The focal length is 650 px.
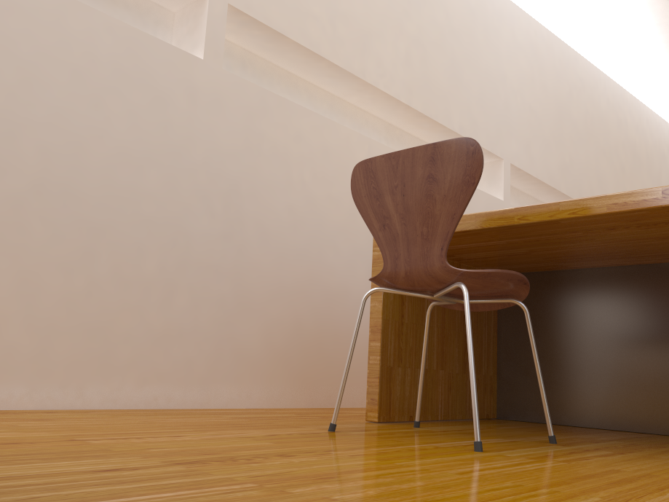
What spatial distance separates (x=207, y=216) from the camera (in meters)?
2.25

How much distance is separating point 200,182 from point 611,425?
5.32 ft

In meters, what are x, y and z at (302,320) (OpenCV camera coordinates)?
(-0.13, 0.28, 2.54)

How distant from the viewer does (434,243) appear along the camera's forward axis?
1514mm

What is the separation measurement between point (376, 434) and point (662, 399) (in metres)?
1.08

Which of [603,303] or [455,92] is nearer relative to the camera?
[603,303]

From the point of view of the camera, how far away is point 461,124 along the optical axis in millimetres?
3584

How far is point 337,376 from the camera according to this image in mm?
2667

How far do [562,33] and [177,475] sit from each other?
16.7 ft

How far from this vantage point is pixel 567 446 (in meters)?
1.51

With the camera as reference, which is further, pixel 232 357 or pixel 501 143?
pixel 501 143

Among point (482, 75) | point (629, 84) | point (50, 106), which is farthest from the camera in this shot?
point (629, 84)

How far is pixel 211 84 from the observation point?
2313 millimetres

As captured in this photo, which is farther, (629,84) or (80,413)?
(629,84)

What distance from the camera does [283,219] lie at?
8.26 ft

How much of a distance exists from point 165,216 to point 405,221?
918mm

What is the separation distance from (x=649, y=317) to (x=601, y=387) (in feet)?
0.95

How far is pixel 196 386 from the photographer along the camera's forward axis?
2.16m

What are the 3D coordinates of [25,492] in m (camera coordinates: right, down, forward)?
(-0.33, 0.26, 0.69)

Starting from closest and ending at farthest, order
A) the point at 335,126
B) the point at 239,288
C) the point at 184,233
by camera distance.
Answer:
the point at 184,233 → the point at 239,288 → the point at 335,126

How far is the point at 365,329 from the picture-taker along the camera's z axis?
282 cm

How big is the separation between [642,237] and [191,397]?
147cm

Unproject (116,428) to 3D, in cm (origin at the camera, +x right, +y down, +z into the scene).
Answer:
(-47, 38, 139)
